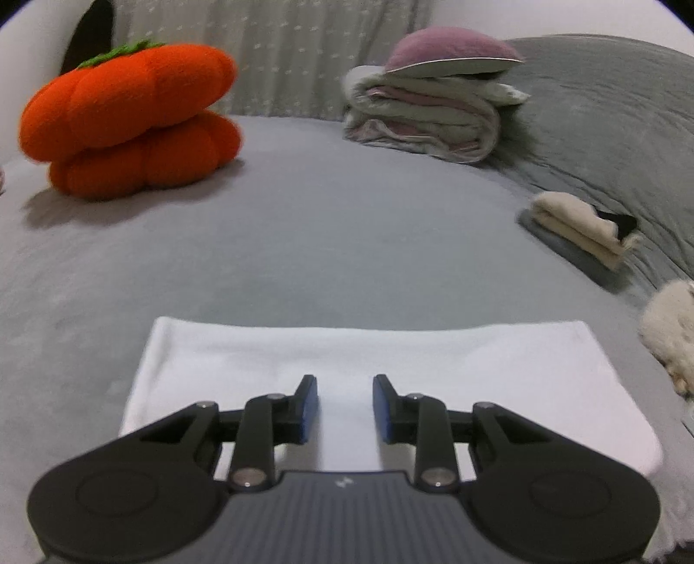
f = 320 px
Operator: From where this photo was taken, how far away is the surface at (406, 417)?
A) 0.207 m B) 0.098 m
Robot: B
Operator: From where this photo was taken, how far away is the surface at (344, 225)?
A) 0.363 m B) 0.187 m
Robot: A
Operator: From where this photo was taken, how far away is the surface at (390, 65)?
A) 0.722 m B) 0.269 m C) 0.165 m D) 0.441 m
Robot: A
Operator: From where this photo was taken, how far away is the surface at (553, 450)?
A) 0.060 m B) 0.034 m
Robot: A
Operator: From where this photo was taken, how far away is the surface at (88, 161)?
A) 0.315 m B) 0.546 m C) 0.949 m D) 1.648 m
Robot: A
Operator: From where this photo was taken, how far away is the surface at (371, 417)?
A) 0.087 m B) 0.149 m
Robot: B
